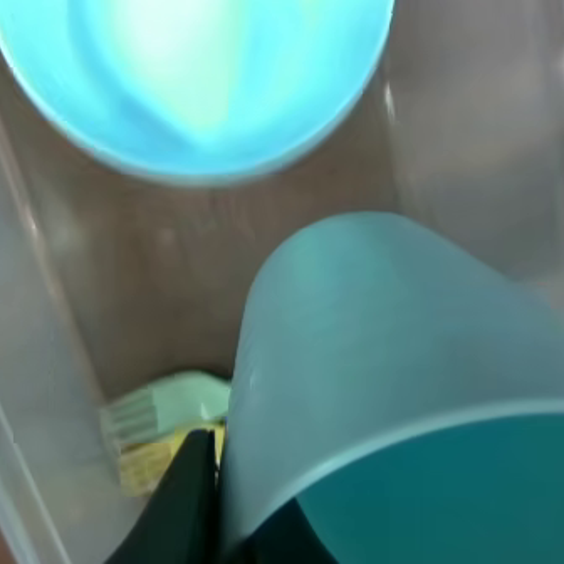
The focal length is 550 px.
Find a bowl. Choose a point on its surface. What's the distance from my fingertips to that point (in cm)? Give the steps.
Where the fingertips would meet: at (224, 456), depth ~ 9.5 cm
Bowl: at (187, 44), depth ~ 19.9 cm
Forward = object depth - fingertip depth = 19.9 - 9.5 = 10.4 cm
Right of the fingertips ~ -1.5 cm
Down from the fingertips ~ -11.4 cm
Total distance = sqrt(forward**2 + right**2 + down**2) = sqrt(10.4**2 + (-1.5)**2 + (-11.4)**2) = 15.5 cm
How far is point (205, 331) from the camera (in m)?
0.24
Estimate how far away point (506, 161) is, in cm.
24.6
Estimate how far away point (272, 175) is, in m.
0.23
